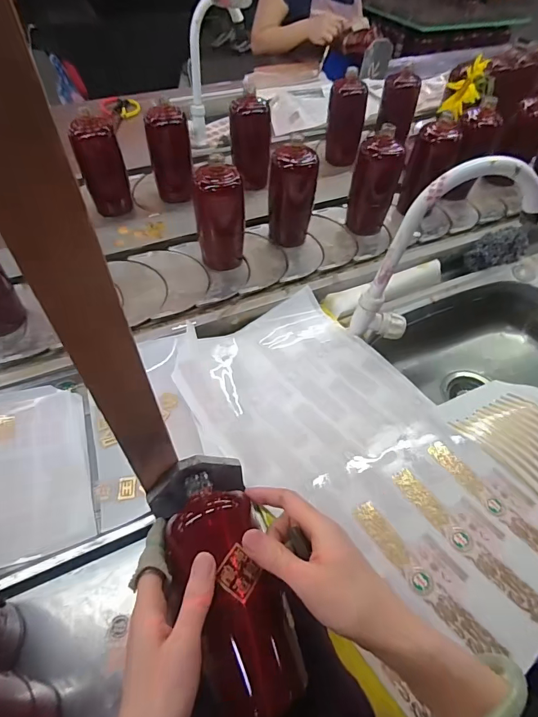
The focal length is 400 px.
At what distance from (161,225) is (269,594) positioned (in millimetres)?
683

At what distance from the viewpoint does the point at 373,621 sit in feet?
0.931

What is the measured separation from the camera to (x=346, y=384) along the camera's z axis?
58.8cm

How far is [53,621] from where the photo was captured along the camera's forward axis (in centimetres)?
41.2

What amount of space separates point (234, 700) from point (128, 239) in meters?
0.699

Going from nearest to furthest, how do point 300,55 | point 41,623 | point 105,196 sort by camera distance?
point 41,623 < point 105,196 < point 300,55

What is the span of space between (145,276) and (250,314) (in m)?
0.215

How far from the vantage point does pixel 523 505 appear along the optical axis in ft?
1.579

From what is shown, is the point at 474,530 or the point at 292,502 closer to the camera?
the point at 292,502

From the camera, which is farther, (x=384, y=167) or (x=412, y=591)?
(x=384, y=167)

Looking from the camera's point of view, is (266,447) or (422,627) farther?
(266,447)

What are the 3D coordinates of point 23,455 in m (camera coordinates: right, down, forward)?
(-0.317, 0.125, 0.521)

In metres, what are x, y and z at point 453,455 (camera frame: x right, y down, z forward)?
(0.237, 0.125, 0.519)

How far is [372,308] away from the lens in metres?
0.603

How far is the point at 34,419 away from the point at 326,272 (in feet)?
1.718

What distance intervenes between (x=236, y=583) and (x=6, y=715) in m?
0.192

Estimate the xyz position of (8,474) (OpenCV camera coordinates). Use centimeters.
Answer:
(-32.6, 14.4, 50.4)

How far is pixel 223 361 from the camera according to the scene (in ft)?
1.948

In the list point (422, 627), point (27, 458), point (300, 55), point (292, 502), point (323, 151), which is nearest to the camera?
point (422, 627)

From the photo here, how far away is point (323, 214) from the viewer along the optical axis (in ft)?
2.749

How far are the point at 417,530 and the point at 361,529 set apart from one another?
0.064m

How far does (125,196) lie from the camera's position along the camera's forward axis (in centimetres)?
83.5

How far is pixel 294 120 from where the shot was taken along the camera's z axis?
45.87 inches
